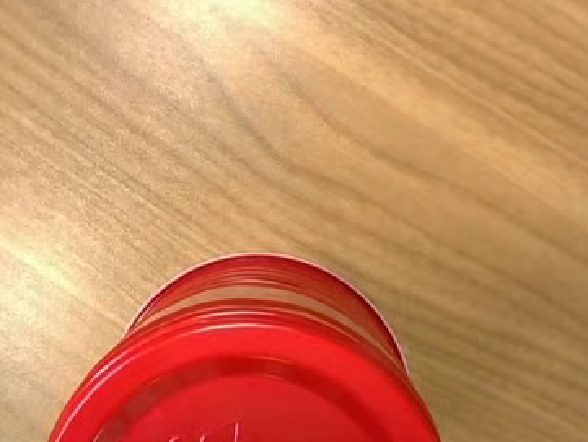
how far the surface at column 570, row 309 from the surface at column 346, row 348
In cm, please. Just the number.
14.1
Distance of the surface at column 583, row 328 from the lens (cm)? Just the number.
20.4
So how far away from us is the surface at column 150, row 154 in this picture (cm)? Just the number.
20.6
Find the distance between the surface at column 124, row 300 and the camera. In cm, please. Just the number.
20.0
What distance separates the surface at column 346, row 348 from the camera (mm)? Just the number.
90
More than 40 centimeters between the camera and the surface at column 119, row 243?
nope
